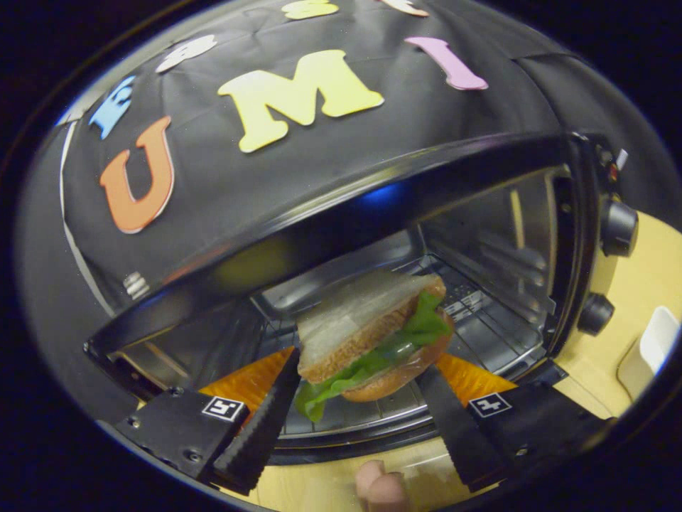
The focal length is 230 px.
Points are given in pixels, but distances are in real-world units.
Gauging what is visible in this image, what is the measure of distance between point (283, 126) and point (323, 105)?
0.108 m

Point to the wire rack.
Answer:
(493, 341)

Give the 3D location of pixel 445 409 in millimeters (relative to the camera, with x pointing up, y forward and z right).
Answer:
(-75, 70, 45)

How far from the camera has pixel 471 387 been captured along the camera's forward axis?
7.7 cm

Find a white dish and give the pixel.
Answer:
(653, 352)

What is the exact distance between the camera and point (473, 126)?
0.454 m

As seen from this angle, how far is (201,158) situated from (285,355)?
0.525m

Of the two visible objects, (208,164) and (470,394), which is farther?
(208,164)

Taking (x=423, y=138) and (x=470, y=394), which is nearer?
(x=470, y=394)

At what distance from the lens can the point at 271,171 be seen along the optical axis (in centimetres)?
44.7

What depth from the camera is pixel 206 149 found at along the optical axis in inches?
16.23

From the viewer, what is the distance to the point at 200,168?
421mm

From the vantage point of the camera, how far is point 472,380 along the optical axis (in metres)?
0.083

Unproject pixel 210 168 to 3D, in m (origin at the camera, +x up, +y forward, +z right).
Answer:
(0.228, 0.425, -0.298)

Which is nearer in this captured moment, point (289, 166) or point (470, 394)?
point (470, 394)

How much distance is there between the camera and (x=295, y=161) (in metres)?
0.449

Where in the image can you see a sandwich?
(372, 331)

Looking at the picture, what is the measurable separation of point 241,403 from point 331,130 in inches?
21.03

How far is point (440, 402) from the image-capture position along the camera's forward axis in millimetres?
78

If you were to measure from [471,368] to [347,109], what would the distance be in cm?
56.3
